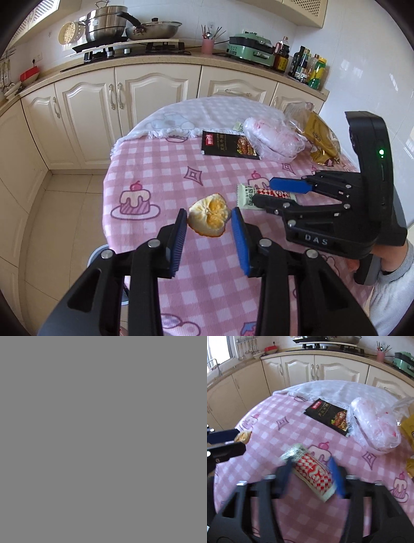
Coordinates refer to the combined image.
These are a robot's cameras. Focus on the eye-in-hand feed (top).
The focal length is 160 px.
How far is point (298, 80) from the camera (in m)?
0.794
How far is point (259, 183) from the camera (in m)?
0.211
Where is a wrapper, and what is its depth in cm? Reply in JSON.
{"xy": [246, 197], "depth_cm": 18.7}
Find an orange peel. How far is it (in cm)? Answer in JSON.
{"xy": [210, 219], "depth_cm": 12.1}
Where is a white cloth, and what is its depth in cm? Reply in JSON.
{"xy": [207, 114], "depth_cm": 32.6}
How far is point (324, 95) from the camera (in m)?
0.742
